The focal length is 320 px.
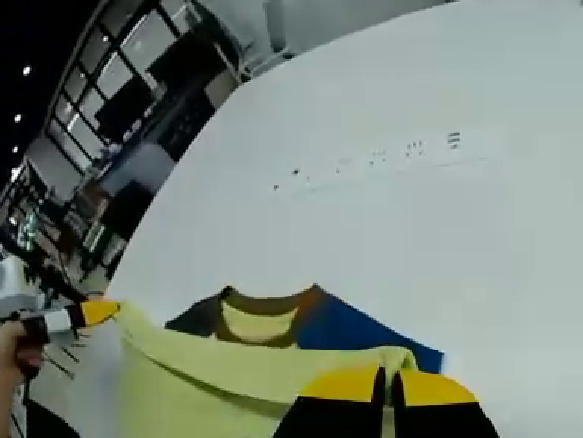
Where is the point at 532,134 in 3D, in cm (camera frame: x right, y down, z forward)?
(21.6, -8.2, 22.6)

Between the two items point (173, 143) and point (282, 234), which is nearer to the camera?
point (282, 234)

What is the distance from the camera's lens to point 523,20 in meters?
0.366

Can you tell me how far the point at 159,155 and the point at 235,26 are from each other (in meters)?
1.088

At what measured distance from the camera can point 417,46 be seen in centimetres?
48.7

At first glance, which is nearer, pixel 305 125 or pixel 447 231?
pixel 447 231

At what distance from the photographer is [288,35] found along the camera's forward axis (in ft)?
5.932

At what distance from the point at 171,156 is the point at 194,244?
1803 millimetres

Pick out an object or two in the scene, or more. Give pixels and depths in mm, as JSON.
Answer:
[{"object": "garment", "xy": [199, 402], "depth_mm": 237}, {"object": "collar", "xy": [259, 319], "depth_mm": 285}]

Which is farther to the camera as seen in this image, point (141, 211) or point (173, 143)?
point (141, 211)

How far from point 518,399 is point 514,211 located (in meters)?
0.140

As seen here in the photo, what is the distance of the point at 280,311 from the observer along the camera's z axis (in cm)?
27.5

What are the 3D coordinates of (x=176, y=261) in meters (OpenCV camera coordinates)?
(-0.182, 0.063, 0.473)

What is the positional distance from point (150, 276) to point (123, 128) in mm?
2483

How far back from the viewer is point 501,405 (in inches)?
5.06

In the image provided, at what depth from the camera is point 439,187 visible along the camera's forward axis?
25.7 centimetres

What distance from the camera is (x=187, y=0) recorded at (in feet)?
6.405

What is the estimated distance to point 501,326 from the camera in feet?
0.514
